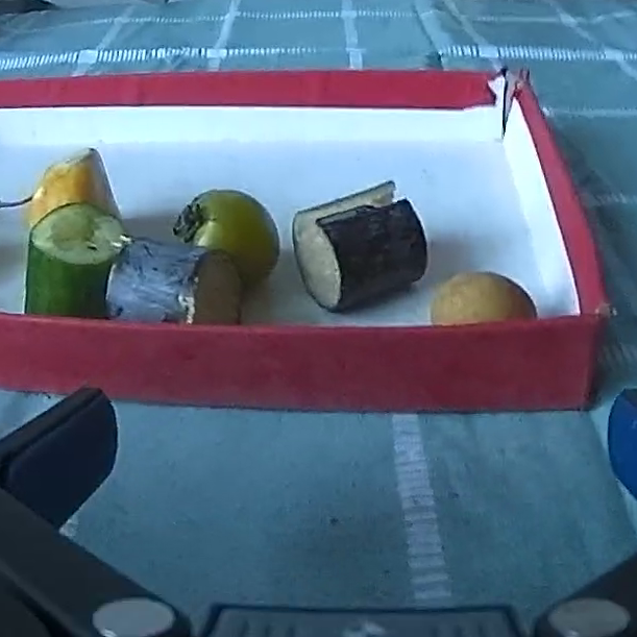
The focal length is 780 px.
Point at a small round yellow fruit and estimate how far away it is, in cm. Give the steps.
Pixel: (472, 298)
Endpoints: (431, 301), (527, 293)
Apparent size = √((527 − 431)² + (301 − 293)²) = 96 px
Actual size ≈ 2.9 cm
Depth = focal length × actual size ÷ apparent size = 780 × 2.9 ÷ 96 = 23.6 cm
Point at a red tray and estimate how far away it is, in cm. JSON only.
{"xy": [298, 139], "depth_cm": 36.8}
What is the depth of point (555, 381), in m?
0.208
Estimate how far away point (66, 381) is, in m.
0.213
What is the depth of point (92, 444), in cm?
11.1
